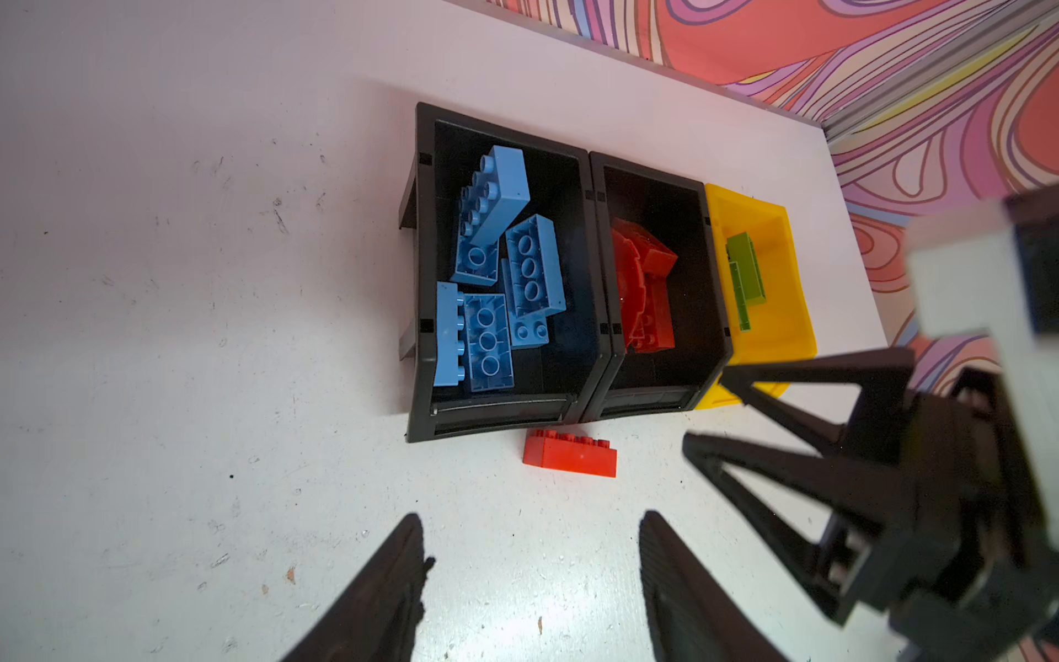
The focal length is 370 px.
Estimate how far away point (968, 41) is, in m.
0.53
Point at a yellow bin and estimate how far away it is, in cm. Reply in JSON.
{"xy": [781, 338], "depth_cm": 37.7}
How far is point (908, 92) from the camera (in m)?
0.59
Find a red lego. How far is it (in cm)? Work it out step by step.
Pixel: (575, 453)
Endpoints: (524, 445), (616, 458)
Span in the image = √((616 - 524)² + (458 - 445)²) = 93 px
Physical span ≈ 7.1 cm
Depth = focal length × physical span / span in the image = 370 × 7.1 / 93 = 28.2 cm
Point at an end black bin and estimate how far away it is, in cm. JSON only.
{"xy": [560, 368], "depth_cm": 27.1}
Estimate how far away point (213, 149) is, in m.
0.23
